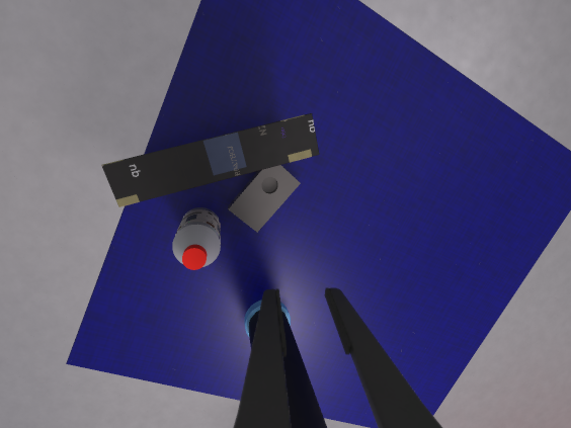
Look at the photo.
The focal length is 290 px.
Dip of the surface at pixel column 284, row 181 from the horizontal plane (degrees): 0°
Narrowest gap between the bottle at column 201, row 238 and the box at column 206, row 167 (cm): 5.9 cm
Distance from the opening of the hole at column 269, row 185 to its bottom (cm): 1.1 cm
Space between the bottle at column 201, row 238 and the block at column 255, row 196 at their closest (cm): 2.4 cm
